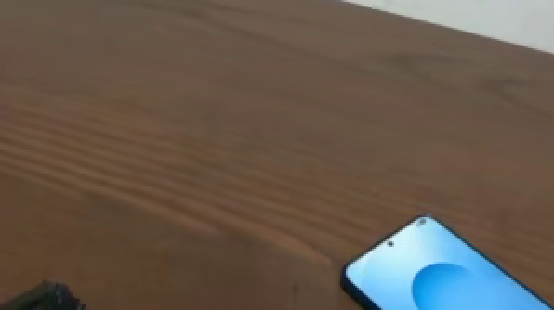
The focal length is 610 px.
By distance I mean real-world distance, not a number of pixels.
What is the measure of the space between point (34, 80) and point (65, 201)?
122 millimetres

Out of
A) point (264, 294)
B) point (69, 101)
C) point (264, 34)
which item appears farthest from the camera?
point (264, 34)

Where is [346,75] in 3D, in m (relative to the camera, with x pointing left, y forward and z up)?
(-0.057, 0.480, 0.064)

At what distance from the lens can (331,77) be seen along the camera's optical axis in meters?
0.477

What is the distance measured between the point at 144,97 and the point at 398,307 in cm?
22.5

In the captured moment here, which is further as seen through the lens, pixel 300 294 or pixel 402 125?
pixel 402 125

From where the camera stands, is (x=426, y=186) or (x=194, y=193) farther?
(x=426, y=186)

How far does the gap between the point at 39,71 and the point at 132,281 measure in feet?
0.647

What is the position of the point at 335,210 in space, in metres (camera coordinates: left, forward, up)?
(-0.036, 0.355, -0.032)

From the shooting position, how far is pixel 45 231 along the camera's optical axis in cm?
32.2

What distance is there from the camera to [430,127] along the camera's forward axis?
0.435 metres

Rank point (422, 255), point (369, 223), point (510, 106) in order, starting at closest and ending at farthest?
point (422, 255), point (369, 223), point (510, 106)

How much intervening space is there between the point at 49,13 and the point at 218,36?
130 mm

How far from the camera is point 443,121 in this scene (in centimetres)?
44.4

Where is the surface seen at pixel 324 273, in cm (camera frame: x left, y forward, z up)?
(-2.6, 31.7, -6.1)

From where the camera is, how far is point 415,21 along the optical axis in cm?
58.0

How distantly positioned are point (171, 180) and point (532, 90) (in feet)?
1.062

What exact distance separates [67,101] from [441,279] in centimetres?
25.8

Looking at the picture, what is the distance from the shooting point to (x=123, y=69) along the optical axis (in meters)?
0.448

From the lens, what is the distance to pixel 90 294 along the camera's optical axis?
0.295 m

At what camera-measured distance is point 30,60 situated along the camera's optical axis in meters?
0.444

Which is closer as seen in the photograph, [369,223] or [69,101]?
[369,223]

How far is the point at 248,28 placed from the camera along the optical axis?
0.523 m
